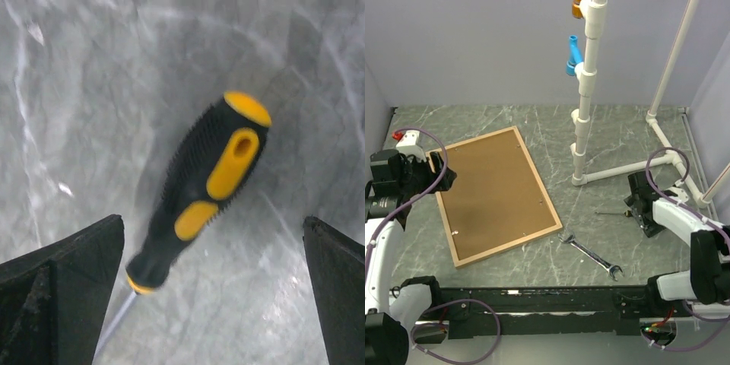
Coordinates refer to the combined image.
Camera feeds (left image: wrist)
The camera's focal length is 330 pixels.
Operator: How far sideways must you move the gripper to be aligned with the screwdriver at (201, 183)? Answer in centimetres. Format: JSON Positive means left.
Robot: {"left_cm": 0.3}
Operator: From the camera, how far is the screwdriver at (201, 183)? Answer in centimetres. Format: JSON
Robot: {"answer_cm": 12.5}
